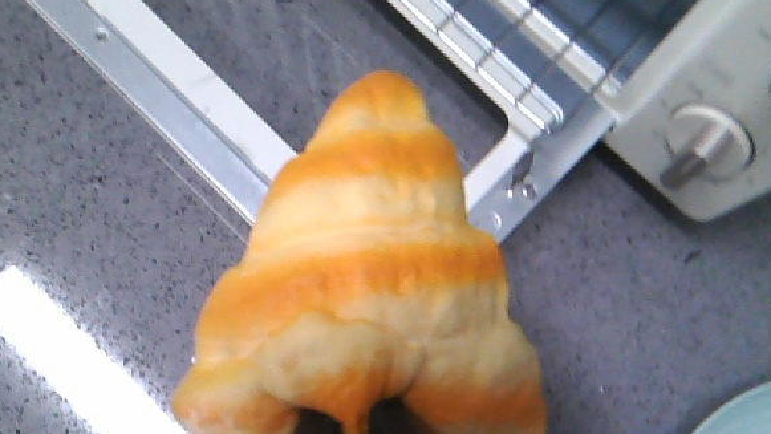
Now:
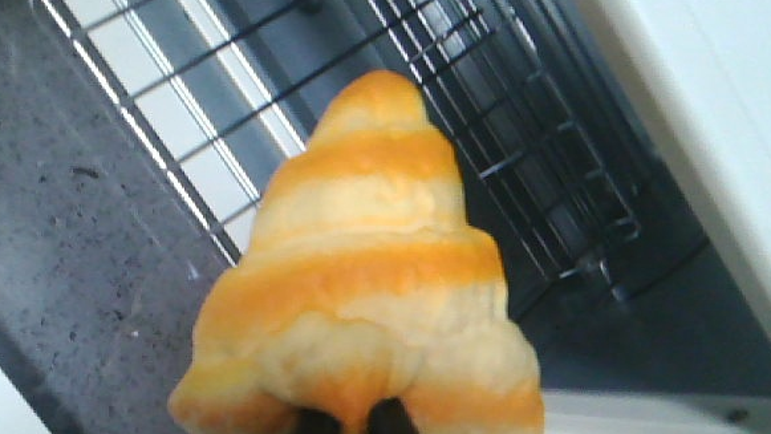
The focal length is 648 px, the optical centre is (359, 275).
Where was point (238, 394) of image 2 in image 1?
moved
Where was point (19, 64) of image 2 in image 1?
out of view
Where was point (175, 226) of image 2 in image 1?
[354, 28]
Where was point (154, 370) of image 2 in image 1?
hidden
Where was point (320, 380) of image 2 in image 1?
moved
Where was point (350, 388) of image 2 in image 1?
moved
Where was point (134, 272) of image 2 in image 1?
[331, 65]
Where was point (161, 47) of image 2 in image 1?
out of view
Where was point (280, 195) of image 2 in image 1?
moved
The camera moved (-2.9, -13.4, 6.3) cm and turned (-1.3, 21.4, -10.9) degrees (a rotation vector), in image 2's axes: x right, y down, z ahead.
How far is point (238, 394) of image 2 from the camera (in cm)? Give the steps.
Same point in image 1: it moved, so can't triangulate
Estimated depth: about 11.3 cm
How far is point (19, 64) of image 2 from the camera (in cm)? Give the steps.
Same point in image 1: out of view, so can't triangulate
Estimated depth: about 25.4 cm
